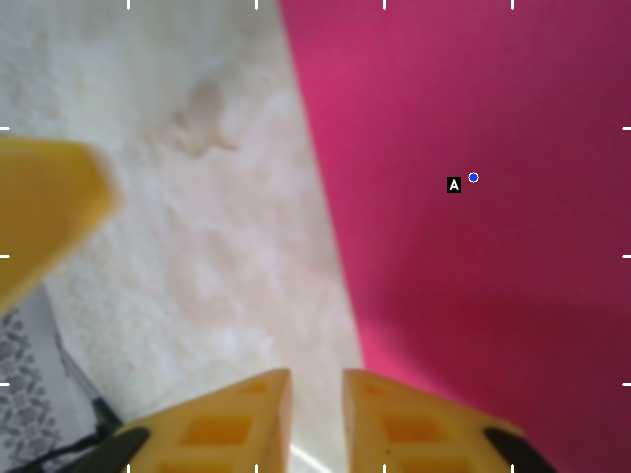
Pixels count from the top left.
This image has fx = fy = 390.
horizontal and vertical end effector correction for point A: Right by 0.032 metres, up by 0.050 metres.
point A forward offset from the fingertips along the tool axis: 0.008 metres.
